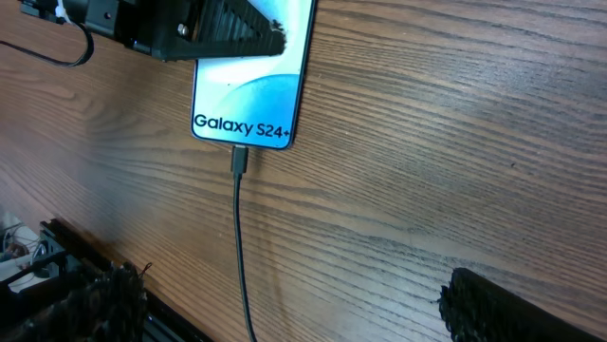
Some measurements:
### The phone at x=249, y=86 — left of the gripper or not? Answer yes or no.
Yes.

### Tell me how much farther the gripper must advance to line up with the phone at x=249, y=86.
0.165 m.

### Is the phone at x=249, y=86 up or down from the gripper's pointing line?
Up.

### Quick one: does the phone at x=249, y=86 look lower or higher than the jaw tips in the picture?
Higher.

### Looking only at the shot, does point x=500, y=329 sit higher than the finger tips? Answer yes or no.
No.

